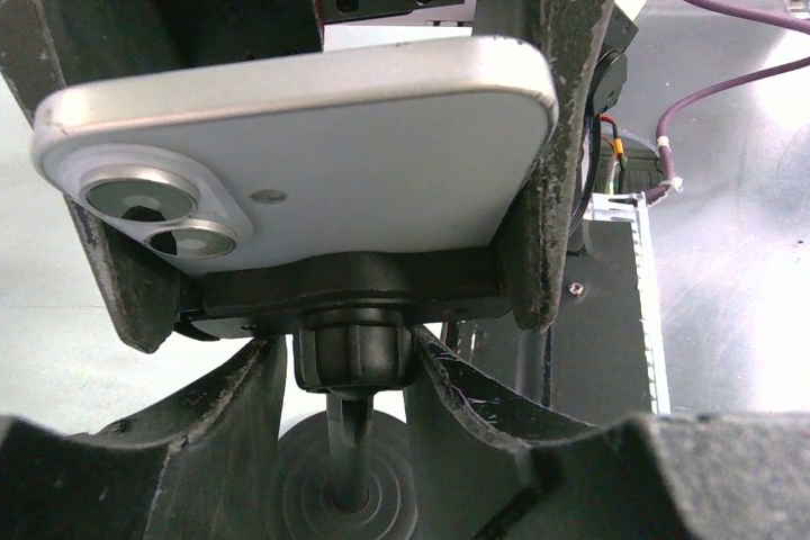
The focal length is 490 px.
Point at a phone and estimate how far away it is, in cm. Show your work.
Location: (260, 163)
Edges: (55, 186), (549, 132)
Span in the image = √((549 − 55)² + (186 − 132)²) = 497 px
Physical span ≈ 6.7 cm
Depth = focal length × physical span / span in the image = 490 × 6.7 / 497 = 6.6 cm
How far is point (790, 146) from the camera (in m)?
0.40
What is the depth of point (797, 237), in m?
0.34
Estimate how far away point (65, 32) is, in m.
0.08
